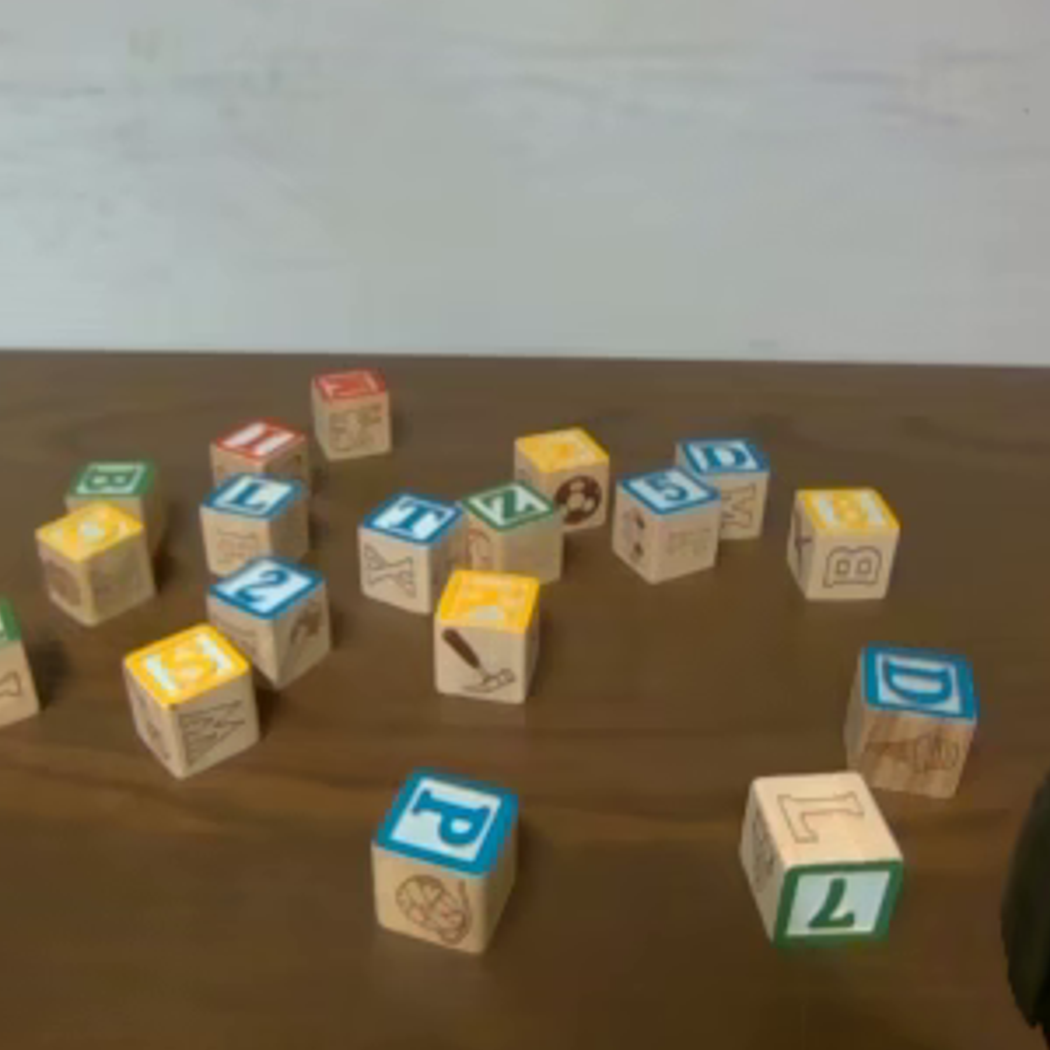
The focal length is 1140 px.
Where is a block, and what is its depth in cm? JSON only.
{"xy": [446, 845], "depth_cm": 28.5}
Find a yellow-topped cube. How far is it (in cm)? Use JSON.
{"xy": [491, 600], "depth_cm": 37.1}
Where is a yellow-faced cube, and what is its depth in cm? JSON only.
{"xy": [187, 670], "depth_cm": 34.6}
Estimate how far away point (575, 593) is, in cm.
43.0
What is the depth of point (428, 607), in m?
0.41
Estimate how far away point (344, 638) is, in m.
0.41
